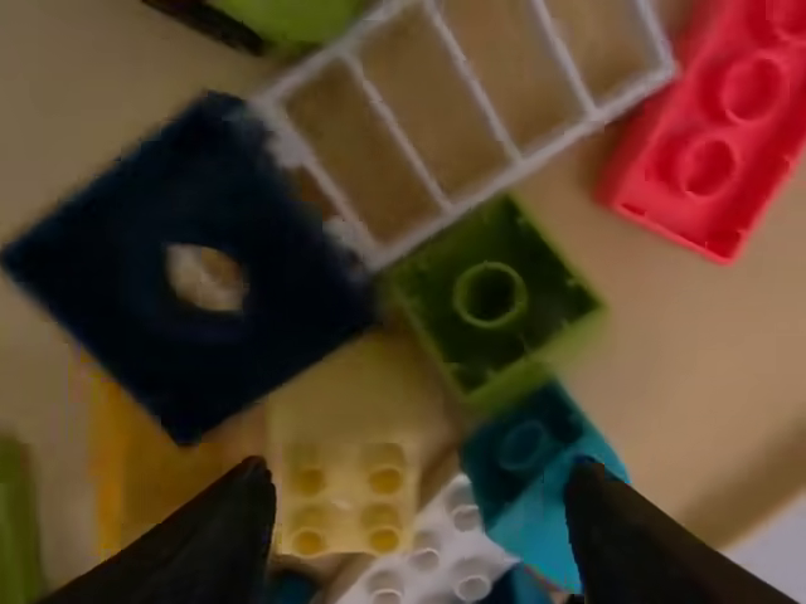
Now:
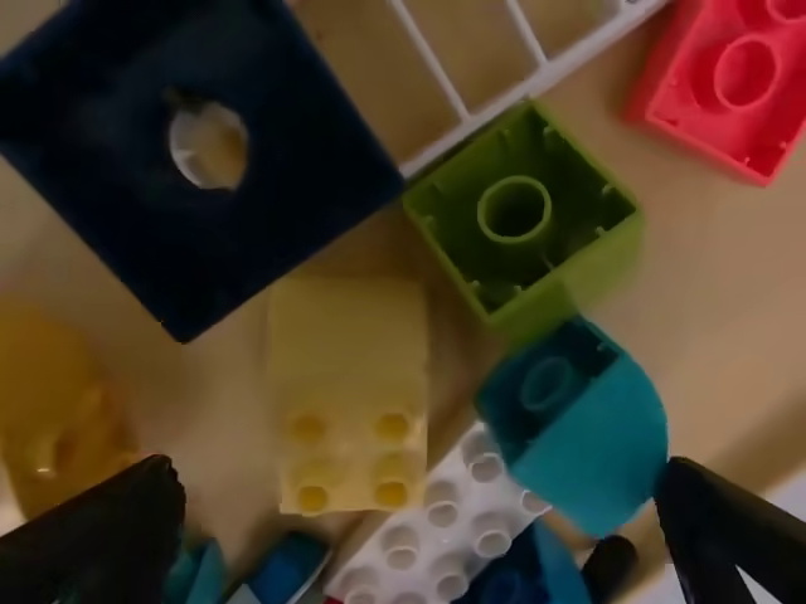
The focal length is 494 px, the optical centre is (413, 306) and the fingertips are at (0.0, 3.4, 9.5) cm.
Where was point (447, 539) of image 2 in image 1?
[429, 583]
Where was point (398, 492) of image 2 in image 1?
[390, 538]
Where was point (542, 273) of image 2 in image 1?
[515, 353]
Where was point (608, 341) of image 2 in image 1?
[578, 413]
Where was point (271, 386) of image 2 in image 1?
[273, 442]
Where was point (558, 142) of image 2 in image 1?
[530, 233]
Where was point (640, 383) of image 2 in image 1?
[607, 454]
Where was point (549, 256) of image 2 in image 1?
[524, 331]
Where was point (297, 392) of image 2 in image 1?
[297, 447]
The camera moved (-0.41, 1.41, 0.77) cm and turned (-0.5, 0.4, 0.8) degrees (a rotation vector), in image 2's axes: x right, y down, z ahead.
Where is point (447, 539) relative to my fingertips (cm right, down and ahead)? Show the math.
Match in image 1: (429, 583)
Lens distortion: small
Without the rotation = (429, 583) rotated by (0.5, -0.4, -0.8) degrees = (429, 577)
Parallax in y = 577 − 539 = 38 px
Pixels from centre = 577 − 306 = 271 px
Depth = (focal length × move down − pixels from centre × move ahead) ÷ parallax = (494 × 1.41 − 271 × 0.77) ÷ 38 = (696.54 − 208.67) ÷ 38 = 487.87 ÷ 38 = 12.8 cm
Right of the camera = (x − centre x) × depth ÷ focal length = (447 − 413) × 12.8 ÷ 494 = 0.9 cm
Down from the camera = (y − centre y) × depth ÷ focal length = (539 − 306) × 12.8 ÷ 494 = 6.0 cm
From the fingertips = (right, down, depth) − fingertips = (0.9, 6.0, 12.8) − (0.0, 3.4, 9.5) = (0.9, 2.6, 3.3) cm
Between the fingers? no
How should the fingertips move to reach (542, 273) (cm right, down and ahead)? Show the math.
Match in image 1: (515, 353)
Lens distortion: small
Without the rotation = (515, 353) rotated by (0.5, -0.4, -0.8) degrees = (512, 347)
Parallax in y = 347 − 273 = 74 px
Pixels from centre = 347 − 306 = 41 px
Depth = (focal length × move down − pixels from centre × move ahead) ÷ parallax = (494 × 1.41 − 41 × 0.77) ÷ 74 = (696.54 − 31.57) ÷ 74 = 664.97 ÷ 74 = 9.0 cm
Right of the camera = (x − centre x) × depth ÷ focal length = (542 − 413) × 9.0 ÷ 494 = 2.4 cm
Down from the camera = (y − centre y) × depth ÷ focal length = (273 − 306) × 9.0 ÷ 494 = -0.6 cm
From the fingertips = (right, down, depth) − fingertips = (2.4, -0.6, 9.0) − (0.0, 3.4, 9.5) = (2.4, -4.0, -0.5) cm
Between the fingers? no
